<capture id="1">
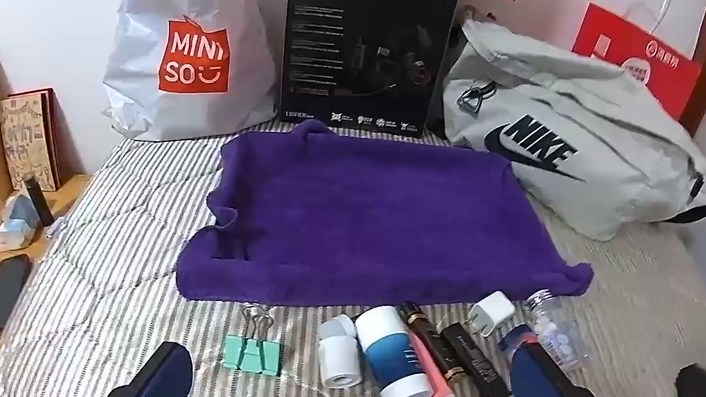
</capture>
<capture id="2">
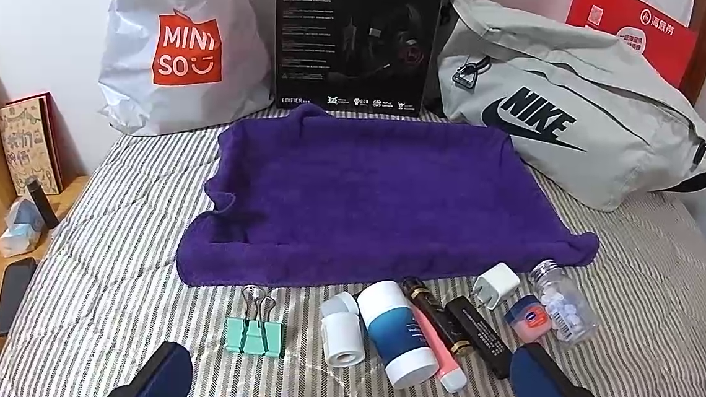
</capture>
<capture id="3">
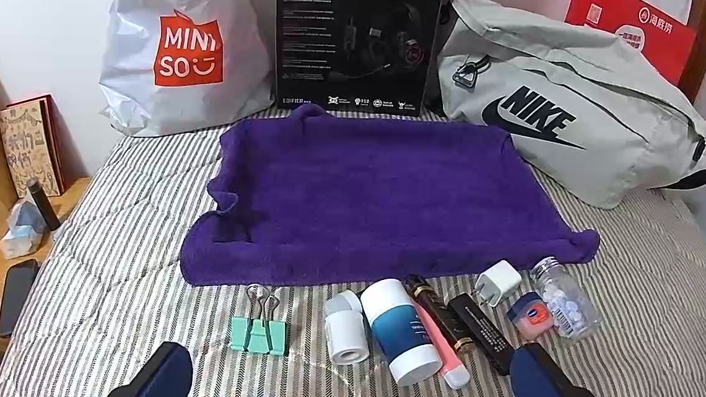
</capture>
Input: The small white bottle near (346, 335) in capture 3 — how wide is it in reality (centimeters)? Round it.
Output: Approximately 3 centimeters.
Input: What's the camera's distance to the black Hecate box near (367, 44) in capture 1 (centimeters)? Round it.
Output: The black Hecate box near (367, 44) in capture 1 sits about 44 centimeters away.
